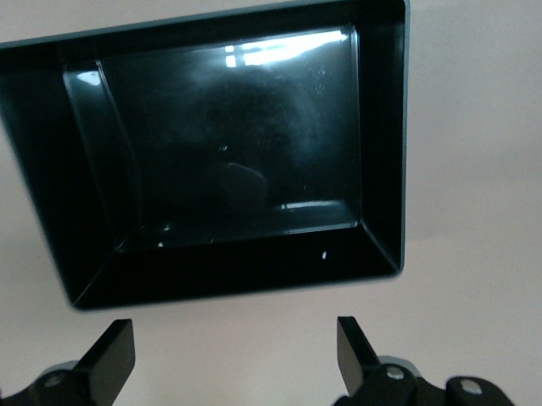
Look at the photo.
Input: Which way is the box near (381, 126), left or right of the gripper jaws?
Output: right
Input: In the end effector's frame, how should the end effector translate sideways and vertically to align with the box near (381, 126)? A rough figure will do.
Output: 13 centimetres right; 11 centimetres up
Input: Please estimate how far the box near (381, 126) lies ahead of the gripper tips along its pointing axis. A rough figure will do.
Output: 17 centimetres
